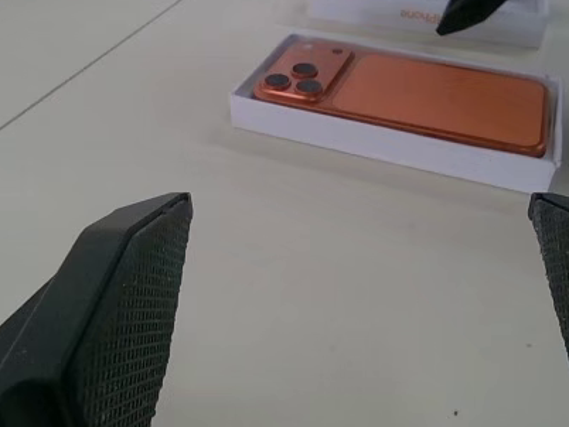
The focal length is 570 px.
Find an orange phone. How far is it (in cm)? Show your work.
Position in the image: (472, 106)
Edges: (269, 68), (548, 120)
Size in the image = √((548 − 269)² + (120 − 68)²) = 284 px
Physical size ≈ 15.7 cm
Depth = focal length × physical size ÷ size in the image = 570 × 15.7 ÷ 284 = 31.5 cm
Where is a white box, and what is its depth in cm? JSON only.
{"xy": [506, 170], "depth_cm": 27.6}
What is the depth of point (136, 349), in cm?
7.5
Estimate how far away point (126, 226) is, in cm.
8.0
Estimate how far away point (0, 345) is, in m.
0.062
